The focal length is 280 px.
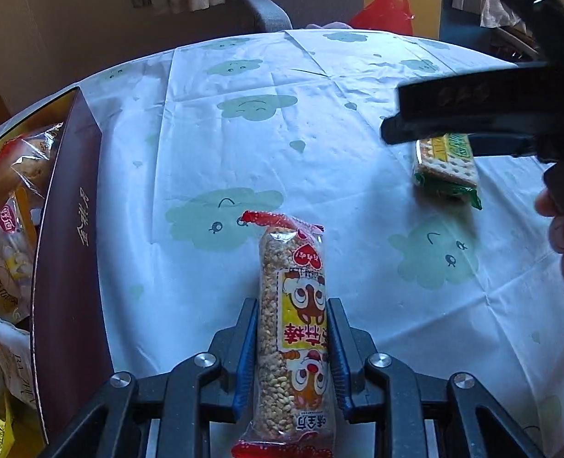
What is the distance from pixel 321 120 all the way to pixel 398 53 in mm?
231

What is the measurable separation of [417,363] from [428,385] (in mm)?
49

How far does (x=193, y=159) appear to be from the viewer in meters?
0.190

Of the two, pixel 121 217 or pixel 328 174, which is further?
pixel 328 174

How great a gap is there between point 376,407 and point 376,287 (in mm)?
77

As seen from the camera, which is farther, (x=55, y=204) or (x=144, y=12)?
(x=144, y=12)

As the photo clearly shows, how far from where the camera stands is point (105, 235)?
5.80 inches

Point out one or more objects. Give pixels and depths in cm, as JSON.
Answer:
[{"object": "red plastic bag", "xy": [382, 10], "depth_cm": 52.2}, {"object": "puffed-grain bar", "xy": [290, 343], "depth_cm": 9.4}, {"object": "maroon box", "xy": [68, 260], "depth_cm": 10.4}]

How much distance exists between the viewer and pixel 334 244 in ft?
0.488

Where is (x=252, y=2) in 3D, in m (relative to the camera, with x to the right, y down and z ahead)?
(-0.088, -0.621, 0.589)

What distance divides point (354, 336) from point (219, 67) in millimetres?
312

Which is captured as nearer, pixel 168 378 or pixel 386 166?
pixel 168 378

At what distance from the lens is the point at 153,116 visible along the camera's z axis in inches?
8.87

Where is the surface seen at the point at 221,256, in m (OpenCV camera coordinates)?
(-0.032, 0.014, 0.145)

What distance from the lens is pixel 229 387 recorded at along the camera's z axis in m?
0.070

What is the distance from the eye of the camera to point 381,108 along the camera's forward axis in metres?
0.231

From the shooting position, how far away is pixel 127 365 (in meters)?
0.107

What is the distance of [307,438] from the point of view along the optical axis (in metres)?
0.074
